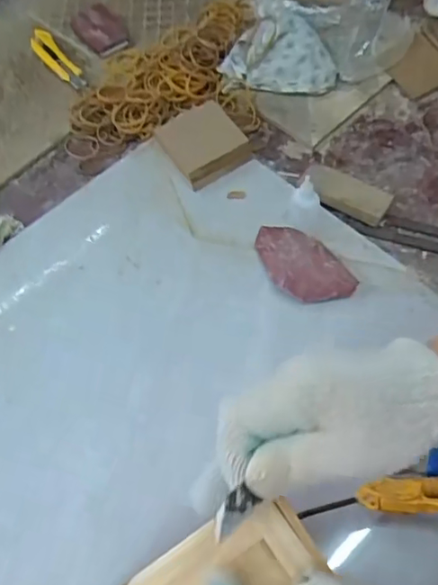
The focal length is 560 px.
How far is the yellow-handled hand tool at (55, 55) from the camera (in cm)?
87.6
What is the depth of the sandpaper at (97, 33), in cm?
90.8
